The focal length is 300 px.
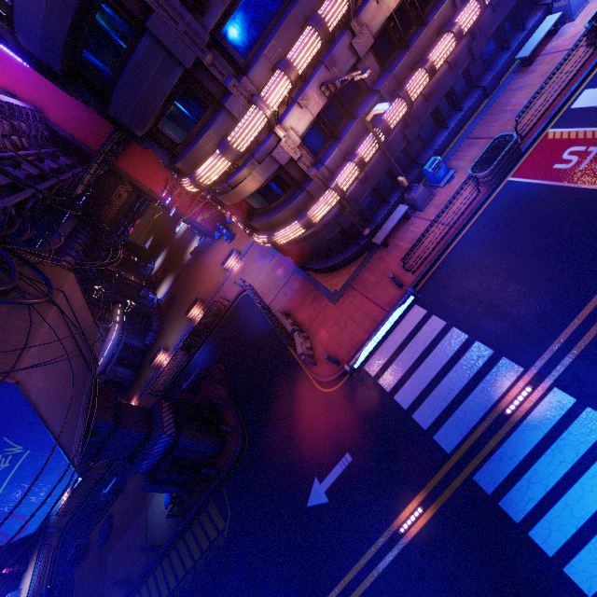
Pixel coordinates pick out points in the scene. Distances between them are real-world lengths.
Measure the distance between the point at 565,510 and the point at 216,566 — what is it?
14.9 m

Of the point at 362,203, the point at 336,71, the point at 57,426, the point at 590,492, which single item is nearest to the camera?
the point at 590,492

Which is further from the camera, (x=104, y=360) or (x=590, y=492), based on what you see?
(x=104, y=360)

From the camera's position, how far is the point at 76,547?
23312mm

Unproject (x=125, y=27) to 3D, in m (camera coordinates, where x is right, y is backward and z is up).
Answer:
(-5.77, -9.96, 9.04)

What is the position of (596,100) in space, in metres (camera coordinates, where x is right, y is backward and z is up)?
(12.28, -12.30, 8.17)

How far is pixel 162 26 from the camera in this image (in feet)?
31.3

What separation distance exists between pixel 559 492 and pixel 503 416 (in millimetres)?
2177

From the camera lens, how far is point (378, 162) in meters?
15.2

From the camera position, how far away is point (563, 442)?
8422 millimetres

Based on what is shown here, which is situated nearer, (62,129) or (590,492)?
(590,492)

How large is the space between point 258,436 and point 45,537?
105 feet

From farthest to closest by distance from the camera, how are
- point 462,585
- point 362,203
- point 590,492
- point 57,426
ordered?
point 362,203
point 57,426
point 462,585
point 590,492

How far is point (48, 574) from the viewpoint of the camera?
26062 mm

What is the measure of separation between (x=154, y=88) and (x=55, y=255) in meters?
17.3

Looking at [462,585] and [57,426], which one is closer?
[462,585]

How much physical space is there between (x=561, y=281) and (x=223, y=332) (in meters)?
21.5

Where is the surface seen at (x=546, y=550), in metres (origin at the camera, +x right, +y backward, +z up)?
(6.42, -7.74, -6.54)

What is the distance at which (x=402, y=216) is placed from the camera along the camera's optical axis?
16.3m

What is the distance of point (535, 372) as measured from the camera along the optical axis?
9570 millimetres

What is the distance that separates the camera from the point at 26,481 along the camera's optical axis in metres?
11.0

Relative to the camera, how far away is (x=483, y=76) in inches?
631

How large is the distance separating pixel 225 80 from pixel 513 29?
1634cm
